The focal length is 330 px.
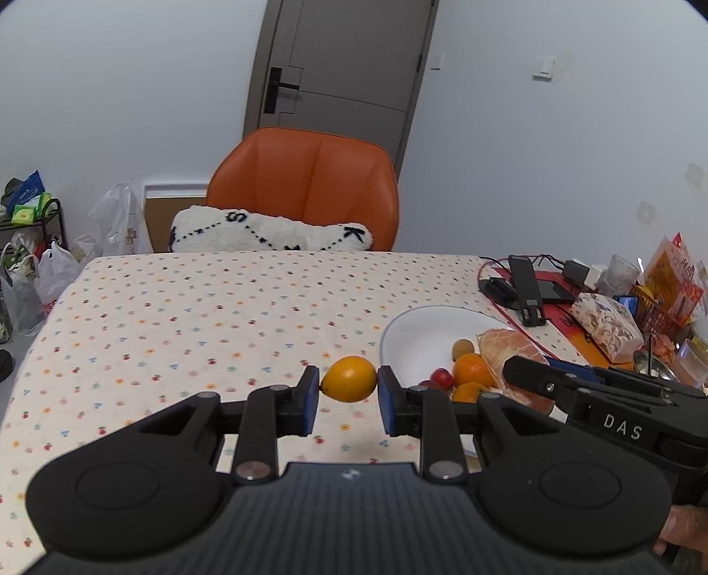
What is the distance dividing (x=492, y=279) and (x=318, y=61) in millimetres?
1429

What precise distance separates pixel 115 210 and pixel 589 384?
63.34 inches

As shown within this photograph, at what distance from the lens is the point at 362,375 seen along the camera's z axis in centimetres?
15.4

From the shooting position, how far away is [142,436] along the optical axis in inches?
2.47

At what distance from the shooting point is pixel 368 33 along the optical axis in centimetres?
129.1

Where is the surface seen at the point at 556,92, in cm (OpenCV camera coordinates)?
(71.7, -71.2, 81.4)

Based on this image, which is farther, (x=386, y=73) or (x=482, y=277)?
(x=386, y=73)

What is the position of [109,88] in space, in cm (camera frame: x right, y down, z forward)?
(-114.5, -99.0, 100.4)

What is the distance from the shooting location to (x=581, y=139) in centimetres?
77.8

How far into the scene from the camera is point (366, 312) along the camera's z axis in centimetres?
40.9

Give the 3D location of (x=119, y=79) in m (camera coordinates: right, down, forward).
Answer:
(-1.092, -1.023, 1.004)

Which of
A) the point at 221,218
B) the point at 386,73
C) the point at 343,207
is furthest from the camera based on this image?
the point at 386,73

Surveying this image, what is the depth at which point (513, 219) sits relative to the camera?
110.8 cm

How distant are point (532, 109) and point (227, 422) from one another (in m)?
1.315

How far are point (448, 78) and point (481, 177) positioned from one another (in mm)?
594

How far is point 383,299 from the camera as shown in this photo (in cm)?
44.2

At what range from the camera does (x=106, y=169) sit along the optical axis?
1.220m

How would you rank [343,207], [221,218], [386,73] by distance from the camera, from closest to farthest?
[221,218] → [343,207] → [386,73]

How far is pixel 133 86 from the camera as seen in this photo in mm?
1059

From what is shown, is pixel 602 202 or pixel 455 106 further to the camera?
pixel 455 106

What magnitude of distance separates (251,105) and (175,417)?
1.634 meters

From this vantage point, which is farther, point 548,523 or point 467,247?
point 467,247

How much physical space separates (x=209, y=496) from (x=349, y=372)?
0.357ft
